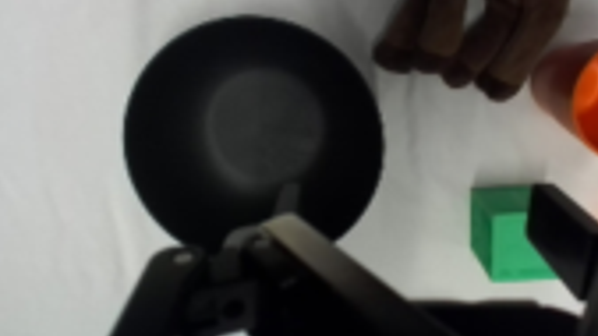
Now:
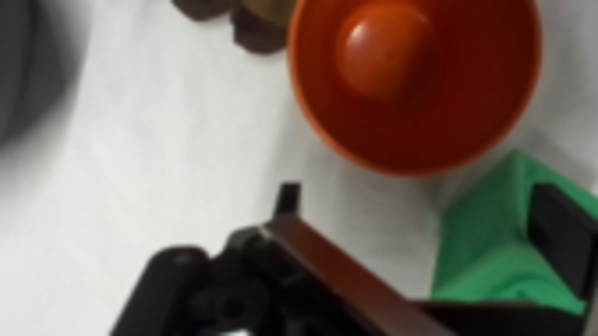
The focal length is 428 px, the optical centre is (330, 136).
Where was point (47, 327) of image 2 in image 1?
hidden
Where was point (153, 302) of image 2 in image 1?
on the gripper
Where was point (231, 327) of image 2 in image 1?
on the gripper
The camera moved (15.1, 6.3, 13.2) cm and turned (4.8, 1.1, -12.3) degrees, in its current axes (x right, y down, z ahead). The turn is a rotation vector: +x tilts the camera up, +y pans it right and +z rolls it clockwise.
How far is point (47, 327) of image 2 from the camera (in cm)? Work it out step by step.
In image 1: hidden, so can't triangulate
Estimated depth ~ 24.2 cm
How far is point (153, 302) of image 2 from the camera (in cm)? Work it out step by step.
In image 1: it moves with the camera, so can't triangulate
Estimated depth ~ 8.5 cm
